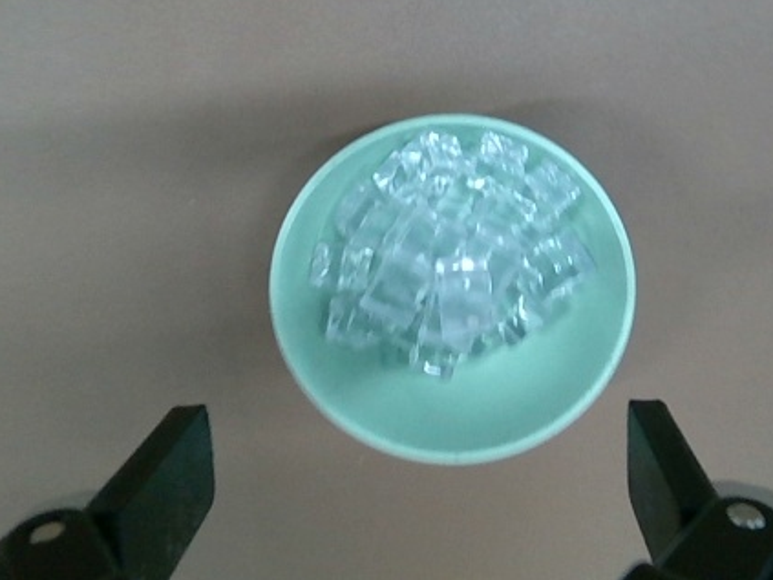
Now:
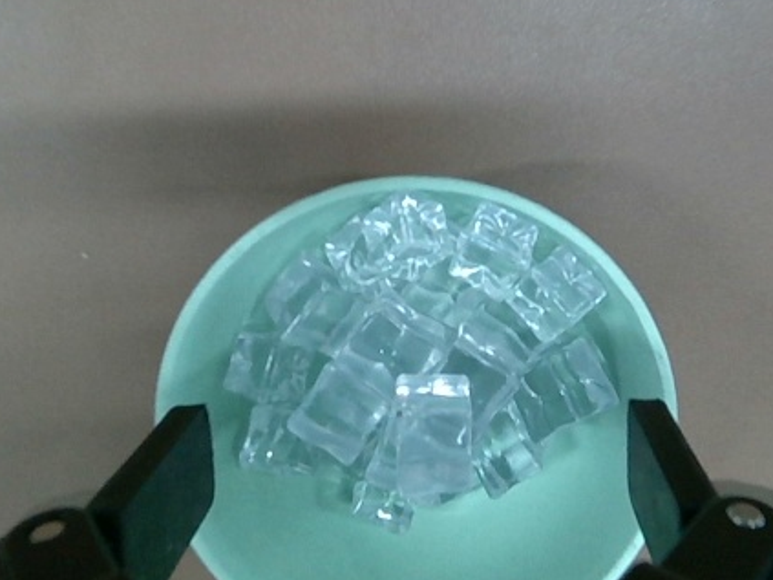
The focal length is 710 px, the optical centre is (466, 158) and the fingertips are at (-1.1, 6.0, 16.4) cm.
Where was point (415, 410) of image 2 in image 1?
[450, 283]
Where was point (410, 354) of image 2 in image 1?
[443, 246]
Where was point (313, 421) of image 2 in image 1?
[377, 301]
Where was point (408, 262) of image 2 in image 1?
[436, 180]
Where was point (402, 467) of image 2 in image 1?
[444, 329]
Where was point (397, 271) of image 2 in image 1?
[428, 188]
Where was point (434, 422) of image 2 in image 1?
[464, 289]
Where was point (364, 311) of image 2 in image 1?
[406, 220]
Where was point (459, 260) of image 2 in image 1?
[472, 175]
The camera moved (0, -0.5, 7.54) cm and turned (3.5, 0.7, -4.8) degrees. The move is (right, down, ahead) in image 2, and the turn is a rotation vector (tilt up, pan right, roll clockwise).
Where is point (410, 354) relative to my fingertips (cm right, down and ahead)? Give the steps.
Same point in image 1: (443, 246)
Lens distortion: small
With the camera's turn undone = (443, 246) rotated by (-3.5, -0.7, 4.8) degrees = (425, 288)
Disparity in y = 288 - 354 = -66 px
Pixels from centre = 288 - 158 = 130 px
Depth = (focal length * move down - pixels from centre * move ahead) / disparity = (710 * (-0.5) - 130 * 7.54) / (-66) = (-355 - 980.2) / (-66) = -1335.2 / (-66) = 20.2 cm
Right of the camera = (x - centre x) * depth / focal length = (410 - 466) * 20.2 / 710 = -1.6 cm
Down from the camera = (y - centre y) * depth / focal length = (354 - 158) * 20.2 / 710 = 5.6 cm
From the fingertips = (right, down, depth) - fingertips = (-1.6, 5.6, 20.2) - (-1.1, 6.0, 16.4) = (-0.5, -0.4, 3.8) cm
Is that point where the fingertips would close? no
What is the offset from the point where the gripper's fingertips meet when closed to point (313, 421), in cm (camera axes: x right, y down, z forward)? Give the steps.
Same point in image 1: (377, 301)
Lens distortion: small
With the camera's turn undone = (377, 301) rotated by (-3.5, -0.7, 4.8) degrees = (353, 338)
Disparity in y = 338 - 421 = -83 px
Pixels from centre = 338 - 158 = 180 px
Depth = (focal length * move down - pixels from centre * move ahead) / disparity = (710 * (-0.5) - 180 * 7.54) / (-83) = (-355 - 1357.2) / (-83) = -1712.2 / (-83) = 20.6 cm
Right of the camera = (x - centre x) * depth / focal length = (313 - 466) * 20.6 / 710 = -4.4 cm
Down from the camera = (y - centre y) * depth / focal length = (421 - 158) * 20.6 / 710 = 7.6 cm
From the fingertips = (right, down, depth) - fingertips = (-4.4, 7.6, 20.6) - (-1.1, 6.0, 16.4) = (-3.3, 1.6, 4.2) cm
Is that point where the fingertips would close? no
